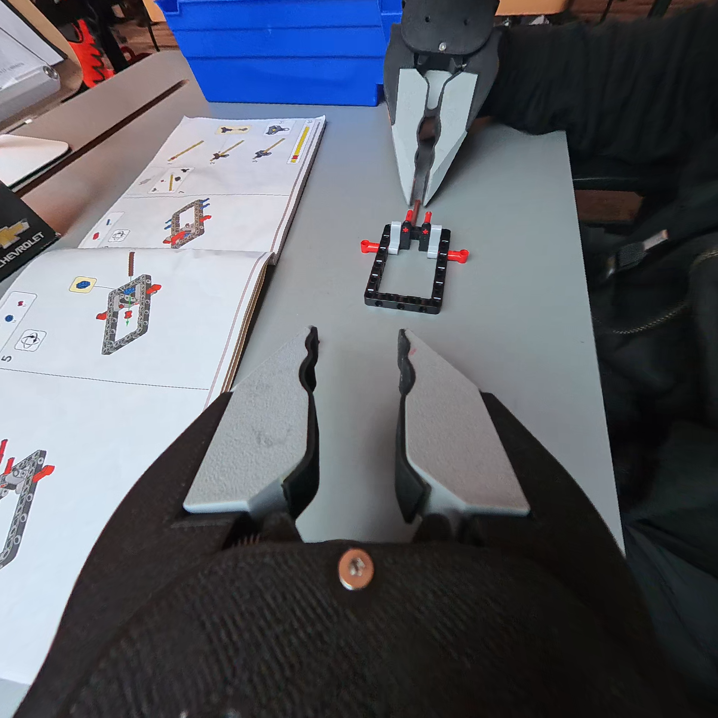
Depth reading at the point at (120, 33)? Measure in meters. I'd say 3.129 meters.
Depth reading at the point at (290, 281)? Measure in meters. I'd say 0.243 meters.
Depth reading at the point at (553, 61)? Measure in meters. I'd say 0.298 meters.
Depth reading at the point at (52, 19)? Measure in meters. I'd say 1.280 meters.
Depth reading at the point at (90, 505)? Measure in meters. I'd say 0.162 meters.
